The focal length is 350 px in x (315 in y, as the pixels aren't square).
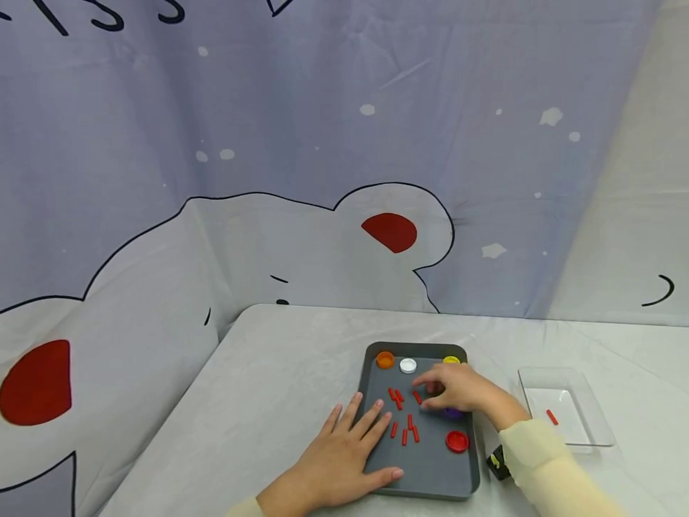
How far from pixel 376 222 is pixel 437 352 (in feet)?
0.98

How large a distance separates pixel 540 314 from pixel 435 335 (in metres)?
0.24

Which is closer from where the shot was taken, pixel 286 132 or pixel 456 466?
pixel 456 466

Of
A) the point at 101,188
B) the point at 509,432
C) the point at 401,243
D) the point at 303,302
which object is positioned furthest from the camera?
the point at 303,302

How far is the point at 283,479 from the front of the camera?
432mm

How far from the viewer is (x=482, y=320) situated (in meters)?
0.75

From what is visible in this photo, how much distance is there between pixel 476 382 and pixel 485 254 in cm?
27.2

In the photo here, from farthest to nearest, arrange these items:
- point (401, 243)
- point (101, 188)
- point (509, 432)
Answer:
point (401, 243) → point (101, 188) → point (509, 432)

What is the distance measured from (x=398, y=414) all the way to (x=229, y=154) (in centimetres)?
56.9

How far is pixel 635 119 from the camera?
469mm

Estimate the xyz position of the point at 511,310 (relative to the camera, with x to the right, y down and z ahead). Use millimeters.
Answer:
(363, 125, 729)

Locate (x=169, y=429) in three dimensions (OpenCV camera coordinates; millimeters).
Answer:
(-288, 316, 619)

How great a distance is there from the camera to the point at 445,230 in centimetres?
62.3

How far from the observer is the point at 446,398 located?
526 millimetres

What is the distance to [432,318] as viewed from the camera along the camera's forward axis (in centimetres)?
78.3

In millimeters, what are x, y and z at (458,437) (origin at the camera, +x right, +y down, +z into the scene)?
(174, 302, 519)

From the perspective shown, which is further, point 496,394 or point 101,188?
point 101,188

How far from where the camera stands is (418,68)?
1.597 feet

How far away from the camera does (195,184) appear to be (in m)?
0.68

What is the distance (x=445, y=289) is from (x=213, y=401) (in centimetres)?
49.9

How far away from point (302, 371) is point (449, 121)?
54.9 cm

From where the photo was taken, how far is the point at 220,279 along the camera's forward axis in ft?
2.59

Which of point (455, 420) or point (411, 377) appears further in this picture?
point (411, 377)
